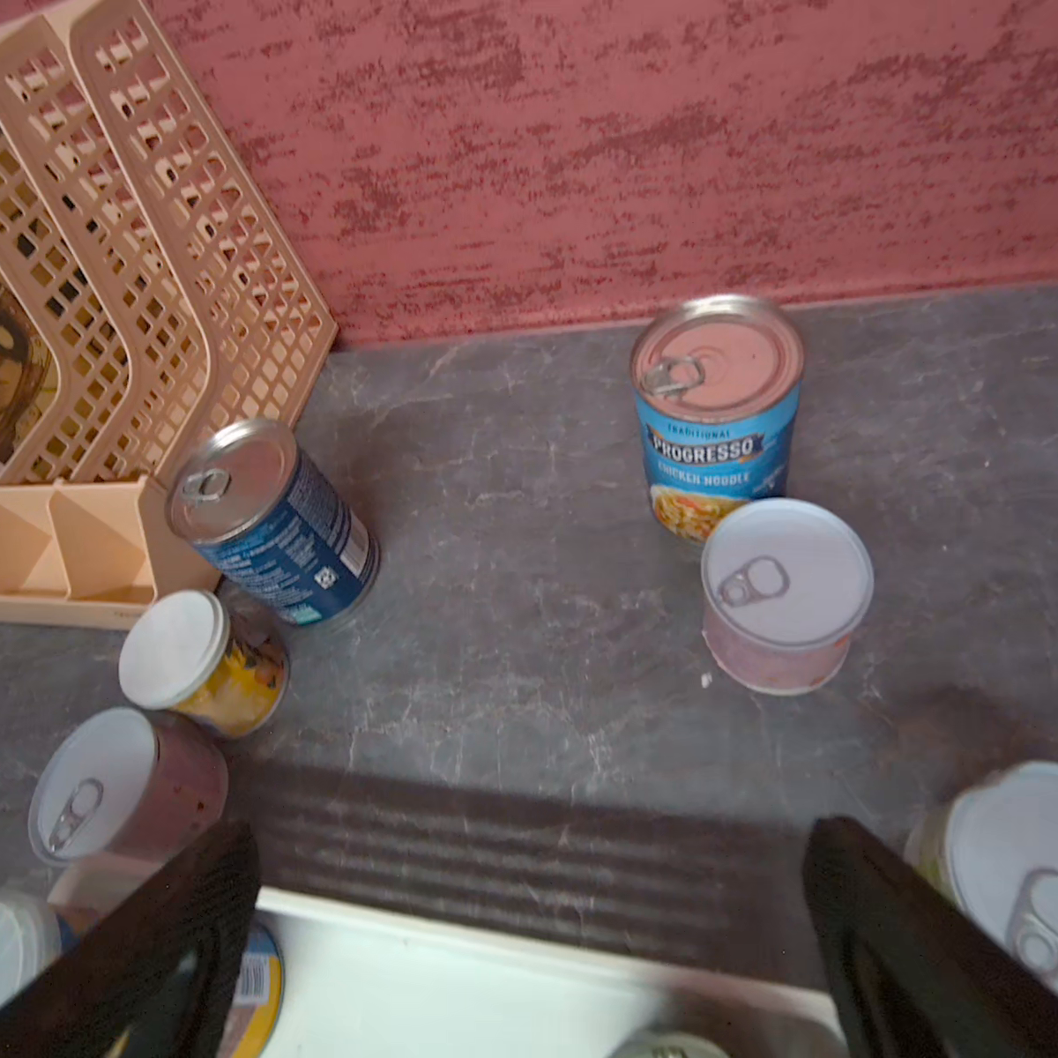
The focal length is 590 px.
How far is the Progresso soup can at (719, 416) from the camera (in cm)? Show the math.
Physical size ≈ 7.4 cm
Edge pixels: (642, 428), (797, 405)
Apparent size = √((797 − 642)² + (428 − 405)²) = 157 px
Distance = focal length × physical size ÷ apparent size = 590 × 7.4 ÷ 157 = 27.8 cm
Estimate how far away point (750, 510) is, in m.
0.305
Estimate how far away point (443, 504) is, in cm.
44.6
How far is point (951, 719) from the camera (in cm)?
28.7
